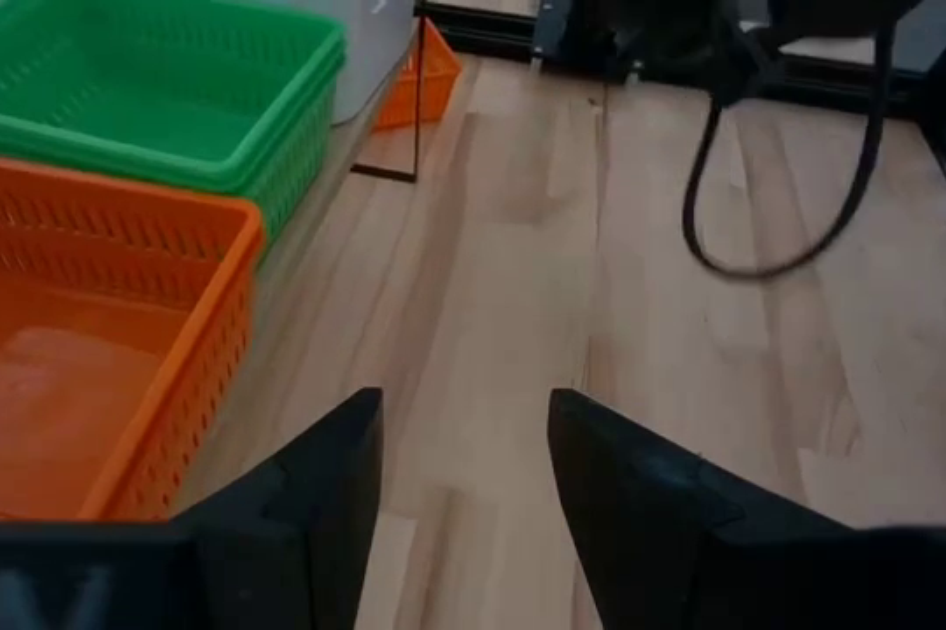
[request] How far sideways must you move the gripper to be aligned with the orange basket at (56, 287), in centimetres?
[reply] Something like 16.8 centimetres left.
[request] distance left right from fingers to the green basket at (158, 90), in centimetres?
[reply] 15.5 centimetres left, more or less.
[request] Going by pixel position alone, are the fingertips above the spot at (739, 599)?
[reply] Yes.
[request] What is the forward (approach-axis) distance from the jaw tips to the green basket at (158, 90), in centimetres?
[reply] That'd be 23.3 centimetres.
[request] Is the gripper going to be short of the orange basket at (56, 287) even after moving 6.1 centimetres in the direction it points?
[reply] yes
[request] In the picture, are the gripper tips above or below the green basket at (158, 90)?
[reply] The gripper tips appear below the green basket at (158, 90) in the picture.
